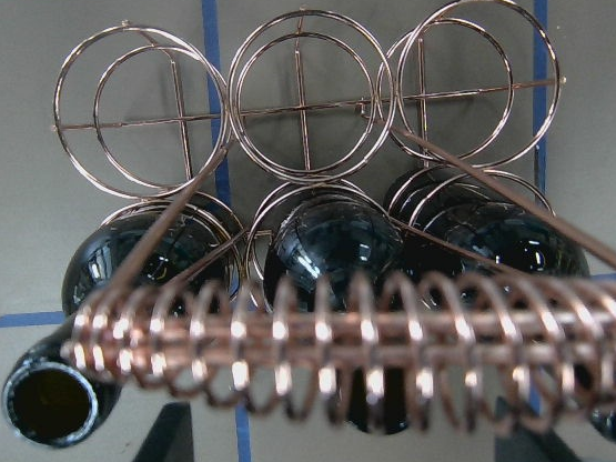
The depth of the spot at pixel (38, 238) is 38 centimetres.
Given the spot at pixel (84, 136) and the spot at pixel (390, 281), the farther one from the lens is the spot at pixel (84, 136).
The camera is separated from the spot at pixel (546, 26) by 36 centimetres.
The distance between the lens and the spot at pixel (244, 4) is 35 centimetres.
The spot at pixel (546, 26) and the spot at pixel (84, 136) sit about 34 centimetres from each other.
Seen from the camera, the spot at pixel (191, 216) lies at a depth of 26 centimetres.
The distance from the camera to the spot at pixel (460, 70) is 37 centimetres.
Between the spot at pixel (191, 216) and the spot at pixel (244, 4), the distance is 18 centimetres.
